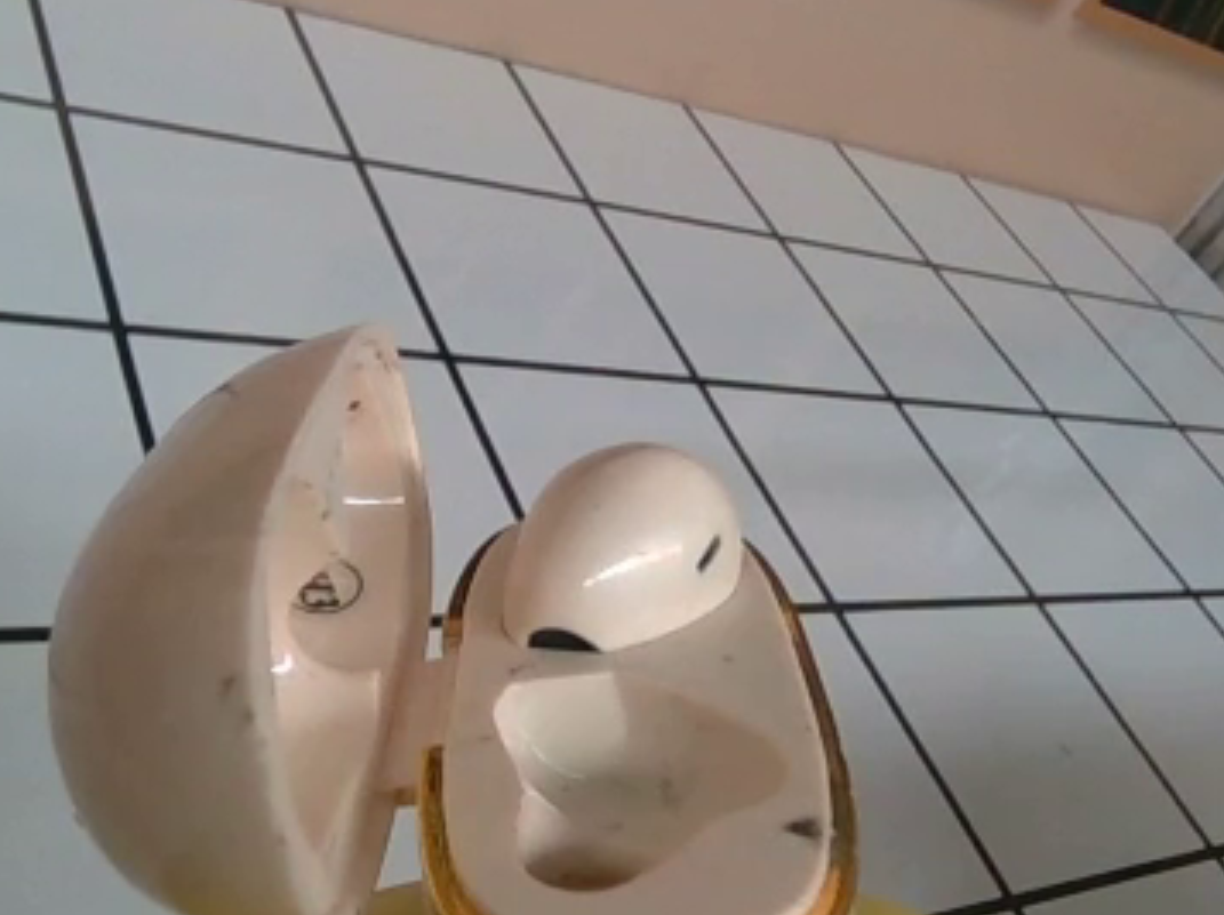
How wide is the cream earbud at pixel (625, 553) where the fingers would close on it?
About 15 millimetres.
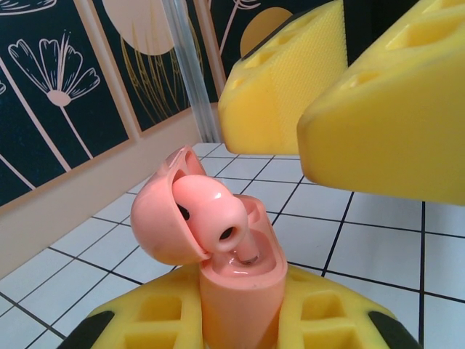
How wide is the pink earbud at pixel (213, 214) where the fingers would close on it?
About 14 millimetres.
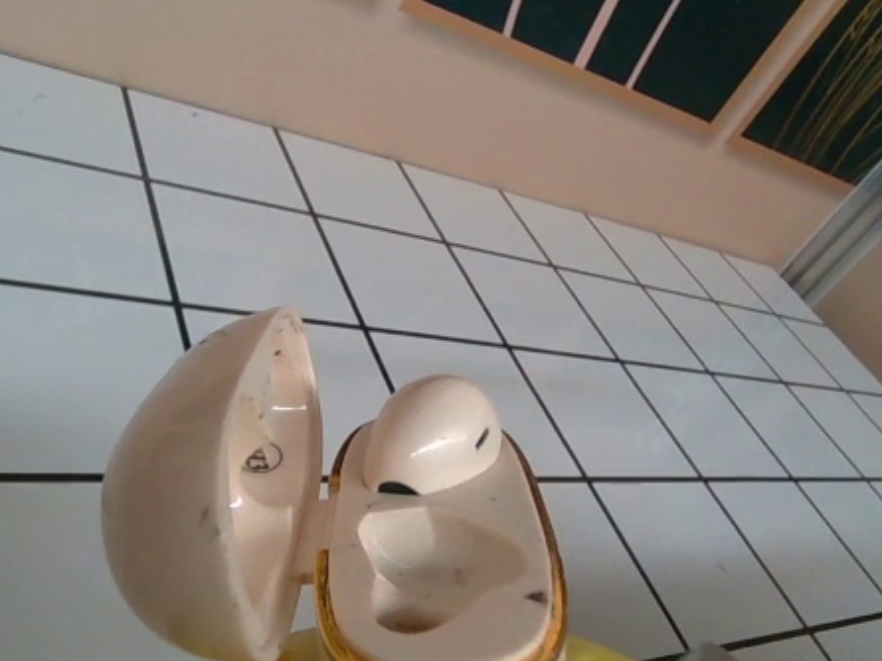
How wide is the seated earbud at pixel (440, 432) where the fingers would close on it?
About 15 millimetres.
